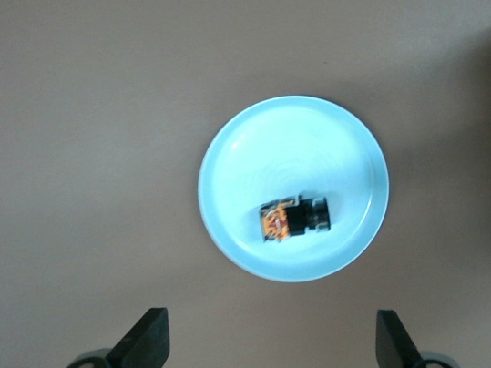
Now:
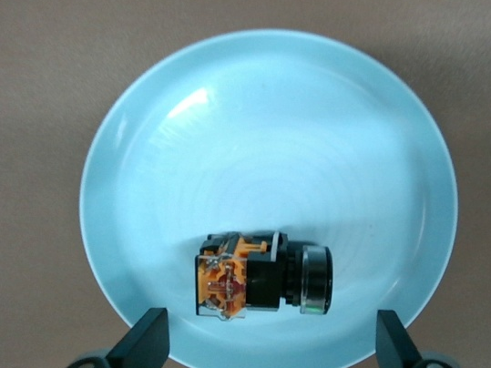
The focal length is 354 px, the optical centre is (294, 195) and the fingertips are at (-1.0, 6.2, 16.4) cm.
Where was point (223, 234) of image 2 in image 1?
[269, 202]
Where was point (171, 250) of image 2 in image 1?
[243, 217]
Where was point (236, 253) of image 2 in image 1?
[278, 207]
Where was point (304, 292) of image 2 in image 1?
[316, 220]
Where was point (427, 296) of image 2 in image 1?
[382, 216]
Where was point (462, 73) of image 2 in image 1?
[372, 94]
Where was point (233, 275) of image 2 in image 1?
[279, 217]
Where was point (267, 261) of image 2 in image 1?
[294, 206]
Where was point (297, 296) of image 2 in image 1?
[313, 222]
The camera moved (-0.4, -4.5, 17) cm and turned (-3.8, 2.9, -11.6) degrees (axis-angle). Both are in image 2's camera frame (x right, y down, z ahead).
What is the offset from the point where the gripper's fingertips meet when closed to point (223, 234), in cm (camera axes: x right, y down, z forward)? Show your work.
Match in image 1: (269, 202)
Lens distortion: small
Corrected for the turn = (269, 202) rotated by (3.8, -2.9, 11.6) degrees = (252, 172)
Shift in y = 172 - 234 = -62 px
Pixels from centre = 172 - 195 = -23 px
Depth = (focal length * move down - pixels from centre * move ahead) / shift = (354 * (-4.5) - (-23) * 17) / (-62) = (-1593 - (-391)) / (-62) = -1202 / (-62) = 19.4 cm
Right of the camera = (x - centre x) * depth / focal length = (223 - 294) * 19.4 / 354 = -3.9 cm
Down from the camera = (y - centre y) * depth / focal length = (234 - 195) * 19.4 / 354 = 2.1 cm
From the fingertips = (right, down, depth) - fingertips = (-3.9, 2.1, 19.4) - (-1.0, 6.2, 16.4) = (-2.9, -4.1, 3.0) cm
Between the fingers? no
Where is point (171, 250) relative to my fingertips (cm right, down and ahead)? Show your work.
Match in image 1: (243, 217)
Lens distortion: small
Corrected for the turn = (243, 217) rotated by (3.8, -2.9, 11.6) degrees = (224, 181)
Shift in y = 181 - 250 = -69 px
Pixels from centre = 181 - 195 = -14 px
Depth = (focal length * move down - pixels from centre * move ahead) / shift = (354 * (-4.5) - (-14) * 17) / (-69) = (-1593 - (-238)) / (-69) = -1355 / (-69) = 19.6 cm
Right of the camera = (x - centre x) * depth / focal length = (171 - 294) * 19.6 / 354 = -6.8 cm
Down from the camera = (y - centre y) * depth / focal length = (250 - 195) * 19.6 / 354 = 3.0 cm
From the fingertips = (right, down, depth) - fingertips = (-6.8, 3.0, 19.6) - (-1.0, 6.2, 16.4) = (-5.8, -3.2, 3.2) cm
Between the fingers? no
